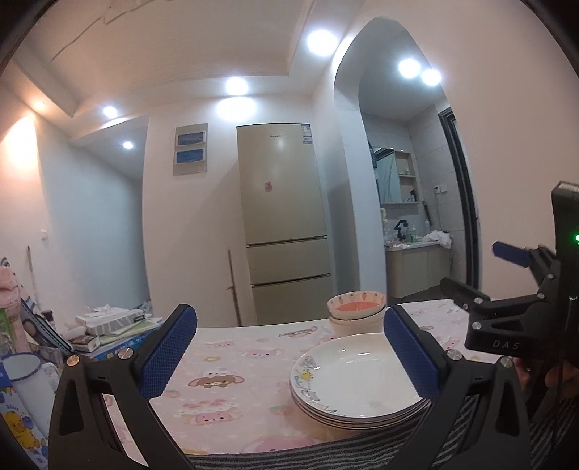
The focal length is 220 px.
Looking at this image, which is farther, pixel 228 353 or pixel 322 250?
pixel 322 250

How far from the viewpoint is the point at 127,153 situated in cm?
229.4

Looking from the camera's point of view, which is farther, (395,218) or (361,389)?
(395,218)

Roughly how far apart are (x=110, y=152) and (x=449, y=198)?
414.5cm

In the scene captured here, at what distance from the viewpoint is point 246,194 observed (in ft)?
4.385

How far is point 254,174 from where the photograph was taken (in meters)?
1.347

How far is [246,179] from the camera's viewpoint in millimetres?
1338

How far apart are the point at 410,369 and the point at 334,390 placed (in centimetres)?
22.8

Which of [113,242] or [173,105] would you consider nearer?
[173,105]

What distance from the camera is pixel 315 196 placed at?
55.67 inches

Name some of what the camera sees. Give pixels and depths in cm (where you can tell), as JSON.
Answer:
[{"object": "tissue box", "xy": [109, 325], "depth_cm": 37.6}, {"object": "pink cartoon tablecloth", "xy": [232, 365], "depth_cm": 37.0}, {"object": "beige fridge", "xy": [286, 224], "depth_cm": 137.2}, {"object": "white mug", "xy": [25, 372]}]

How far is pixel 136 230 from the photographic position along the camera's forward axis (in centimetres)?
330.1

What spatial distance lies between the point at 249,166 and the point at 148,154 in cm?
116.0

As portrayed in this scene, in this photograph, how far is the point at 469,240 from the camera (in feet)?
5.330

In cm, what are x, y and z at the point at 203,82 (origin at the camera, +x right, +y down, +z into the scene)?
(-77.6, -145.4, 155.3)

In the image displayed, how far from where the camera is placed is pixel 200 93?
170.0 cm

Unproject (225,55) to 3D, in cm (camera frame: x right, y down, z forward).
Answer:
(-52.7, -158.0, 133.8)

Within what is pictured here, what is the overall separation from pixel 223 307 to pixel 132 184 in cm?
313.6
